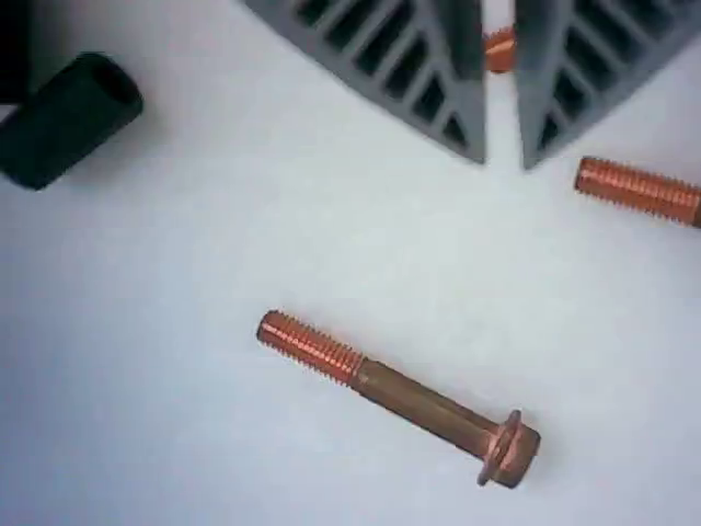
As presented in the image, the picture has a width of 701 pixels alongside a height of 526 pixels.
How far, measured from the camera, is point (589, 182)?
0.897 ft

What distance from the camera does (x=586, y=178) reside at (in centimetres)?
27.3

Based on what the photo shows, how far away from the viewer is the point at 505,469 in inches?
9.31

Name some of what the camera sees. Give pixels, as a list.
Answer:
- bolt (500, 49)
